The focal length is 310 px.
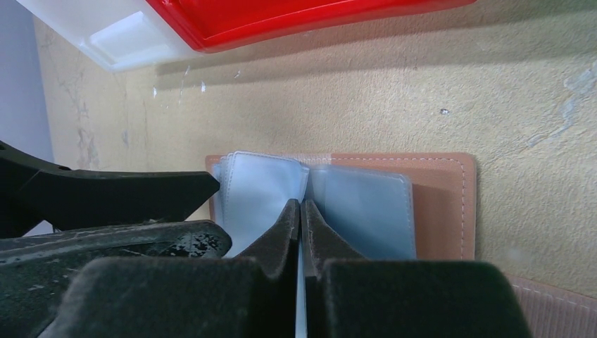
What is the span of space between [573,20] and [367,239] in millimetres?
94

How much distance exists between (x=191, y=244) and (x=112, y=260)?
2.80 inches

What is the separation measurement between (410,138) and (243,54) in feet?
0.346

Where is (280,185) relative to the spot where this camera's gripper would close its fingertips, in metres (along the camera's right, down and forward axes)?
(-0.010, -0.009, 0.006)

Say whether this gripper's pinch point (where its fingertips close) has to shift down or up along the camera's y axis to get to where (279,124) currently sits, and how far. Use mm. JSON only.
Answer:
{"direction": "up", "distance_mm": 41}

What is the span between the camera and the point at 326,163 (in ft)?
0.474

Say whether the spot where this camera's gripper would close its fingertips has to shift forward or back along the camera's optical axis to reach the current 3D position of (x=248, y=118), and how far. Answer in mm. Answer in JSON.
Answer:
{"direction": "forward", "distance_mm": 26}

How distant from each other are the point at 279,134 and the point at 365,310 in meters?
0.137

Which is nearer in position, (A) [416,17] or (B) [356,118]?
(A) [416,17]

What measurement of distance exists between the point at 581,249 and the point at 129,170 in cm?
33.7

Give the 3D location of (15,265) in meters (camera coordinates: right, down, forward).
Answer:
(-0.079, 0.025, 0.083)

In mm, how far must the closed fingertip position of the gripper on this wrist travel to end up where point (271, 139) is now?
41

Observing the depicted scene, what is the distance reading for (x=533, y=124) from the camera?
91mm

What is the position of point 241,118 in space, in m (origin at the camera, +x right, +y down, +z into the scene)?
(-0.037, -0.033, 0.179)

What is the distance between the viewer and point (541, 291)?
9.6 centimetres

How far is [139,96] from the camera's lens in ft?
0.870

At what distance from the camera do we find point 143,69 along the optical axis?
0.828 ft

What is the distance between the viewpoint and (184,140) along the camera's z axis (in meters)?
0.226

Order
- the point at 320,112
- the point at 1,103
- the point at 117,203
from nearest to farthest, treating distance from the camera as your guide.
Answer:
the point at 320,112
the point at 117,203
the point at 1,103

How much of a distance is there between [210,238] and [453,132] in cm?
9.1

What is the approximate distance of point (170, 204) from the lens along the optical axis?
0.572 ft

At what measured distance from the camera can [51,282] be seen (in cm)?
8.8

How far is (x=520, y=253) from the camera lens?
98mm

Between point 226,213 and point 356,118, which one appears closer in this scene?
point 356,118

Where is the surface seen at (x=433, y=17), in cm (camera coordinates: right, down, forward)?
(4.4, -5.4, 10.4)

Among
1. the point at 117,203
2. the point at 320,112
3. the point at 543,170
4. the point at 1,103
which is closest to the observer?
the point at 543,170

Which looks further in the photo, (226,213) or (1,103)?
(1,103)
